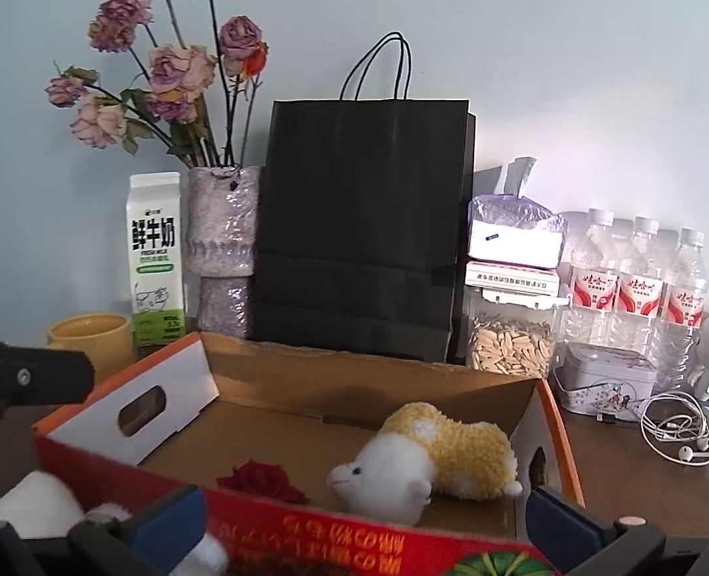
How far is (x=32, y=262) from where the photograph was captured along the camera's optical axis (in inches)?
37.74

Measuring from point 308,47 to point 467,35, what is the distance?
0.738 ft

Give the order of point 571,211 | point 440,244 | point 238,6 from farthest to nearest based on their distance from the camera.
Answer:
point 238,6 > point 571,211 > point 440,244

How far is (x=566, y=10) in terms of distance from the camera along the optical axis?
21.26 inches

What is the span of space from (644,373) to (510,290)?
18.2 cm

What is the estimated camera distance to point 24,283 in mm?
981

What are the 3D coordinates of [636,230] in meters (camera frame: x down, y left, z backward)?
(-0.087, -0.354, -0.548)

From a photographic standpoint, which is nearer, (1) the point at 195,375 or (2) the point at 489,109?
(1) the point at 195,375

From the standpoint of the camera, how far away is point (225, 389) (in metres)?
0.474

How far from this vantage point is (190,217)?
25.01 inches

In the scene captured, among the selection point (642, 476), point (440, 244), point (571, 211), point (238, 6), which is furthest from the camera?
point (238, 6)

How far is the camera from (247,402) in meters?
0.469

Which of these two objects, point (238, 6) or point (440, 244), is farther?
point (238, 6)

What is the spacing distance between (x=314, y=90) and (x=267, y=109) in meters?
0.077

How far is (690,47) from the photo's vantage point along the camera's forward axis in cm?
49.1

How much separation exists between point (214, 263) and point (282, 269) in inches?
3.82

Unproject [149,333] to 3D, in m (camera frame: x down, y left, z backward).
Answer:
(0.055, 0.281, -0.631)

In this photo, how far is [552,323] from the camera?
1.680 ft

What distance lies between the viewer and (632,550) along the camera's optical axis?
66 millimetres

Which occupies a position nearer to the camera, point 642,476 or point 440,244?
point 642,476

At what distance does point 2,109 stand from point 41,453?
43.21 inches

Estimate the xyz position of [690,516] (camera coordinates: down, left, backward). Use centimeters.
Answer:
(17.5, -28.0, -30.1)

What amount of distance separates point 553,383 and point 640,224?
23.4 centimetres
